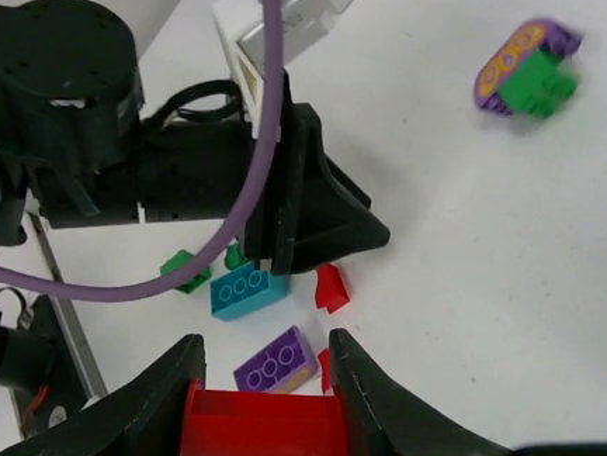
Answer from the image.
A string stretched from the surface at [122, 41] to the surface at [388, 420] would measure 8.0 in.
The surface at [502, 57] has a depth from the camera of 14.3 in.
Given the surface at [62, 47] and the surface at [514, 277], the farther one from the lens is the surface at [514, 277].
